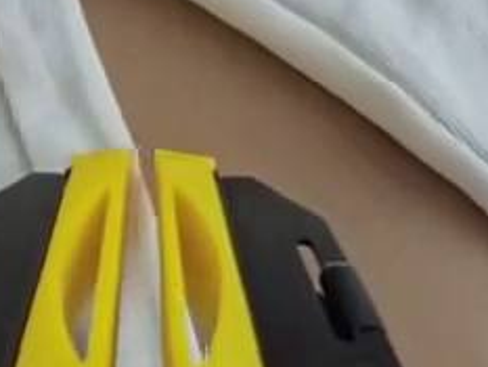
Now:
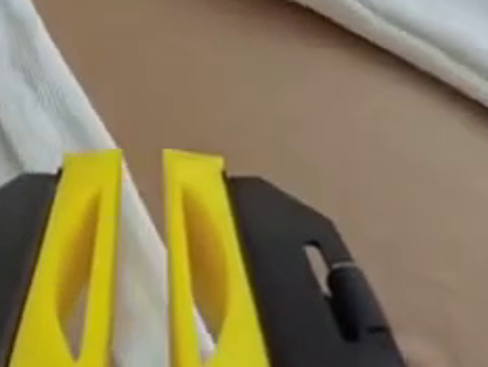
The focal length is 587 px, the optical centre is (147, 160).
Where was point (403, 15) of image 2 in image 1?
out of view
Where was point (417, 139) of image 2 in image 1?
out of view
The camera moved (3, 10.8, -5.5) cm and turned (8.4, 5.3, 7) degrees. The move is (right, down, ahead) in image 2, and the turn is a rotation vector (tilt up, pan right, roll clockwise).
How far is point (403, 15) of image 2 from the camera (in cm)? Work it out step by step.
Same point in image 1: out of view, so can't triangulate
Depth: about 27.2 cm
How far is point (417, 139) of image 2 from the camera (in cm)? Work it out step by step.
Same point in image 1: out of view, so can't triangulate
Depth: about 26.1 cm
